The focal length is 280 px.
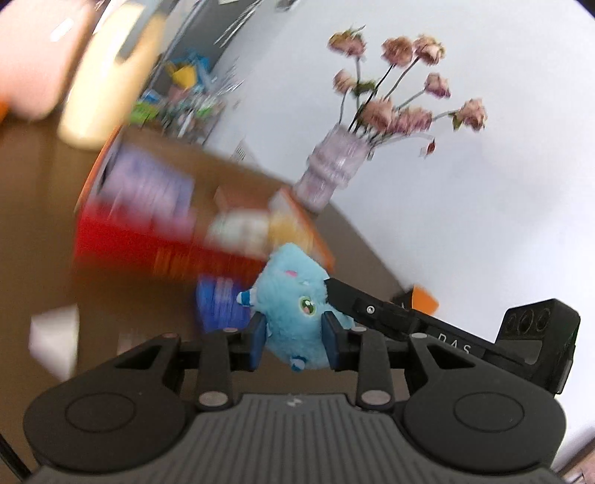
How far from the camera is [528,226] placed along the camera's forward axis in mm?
515

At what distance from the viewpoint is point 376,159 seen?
89.1cm

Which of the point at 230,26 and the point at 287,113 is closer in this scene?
the point at 287,113

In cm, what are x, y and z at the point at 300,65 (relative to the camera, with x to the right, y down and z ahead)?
(2.7, -103.6, 133.4)

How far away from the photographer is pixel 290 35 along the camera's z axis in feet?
4.866

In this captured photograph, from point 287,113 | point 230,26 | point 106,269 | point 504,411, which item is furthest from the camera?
point 230,26

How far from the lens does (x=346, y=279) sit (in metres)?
0.561

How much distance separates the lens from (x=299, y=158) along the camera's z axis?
1.209 meters

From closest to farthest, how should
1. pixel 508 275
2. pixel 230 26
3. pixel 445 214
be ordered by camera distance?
1. pixel 508 275
2. pixel 445 214
3. pixel 230 26

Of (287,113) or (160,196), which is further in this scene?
(287,113)

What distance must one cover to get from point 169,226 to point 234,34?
3.059m

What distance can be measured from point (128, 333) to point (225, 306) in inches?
4.05

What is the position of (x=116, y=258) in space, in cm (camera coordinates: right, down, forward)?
(-18.0, 1.0, 23.8)

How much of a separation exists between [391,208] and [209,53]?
2.722 meters

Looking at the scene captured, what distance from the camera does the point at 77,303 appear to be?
18.9 cm

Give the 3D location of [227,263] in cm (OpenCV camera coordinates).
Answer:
(-7.5, 1.6, 29.8)

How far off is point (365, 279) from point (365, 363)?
0.563 meters

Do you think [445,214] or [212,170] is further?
[445,214]

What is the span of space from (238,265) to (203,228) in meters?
0.123

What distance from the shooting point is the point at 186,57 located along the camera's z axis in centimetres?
209.2

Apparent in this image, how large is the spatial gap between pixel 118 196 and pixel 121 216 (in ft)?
0.262

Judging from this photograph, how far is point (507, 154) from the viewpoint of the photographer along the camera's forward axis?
1.850 ft

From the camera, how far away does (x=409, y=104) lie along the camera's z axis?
809 millimetres
